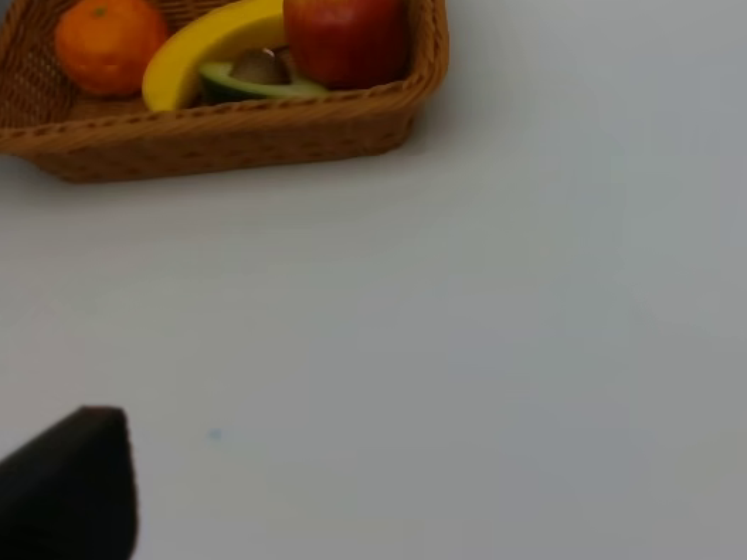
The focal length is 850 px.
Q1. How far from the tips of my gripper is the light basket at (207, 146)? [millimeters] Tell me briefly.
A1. My estimate: 429 mm.

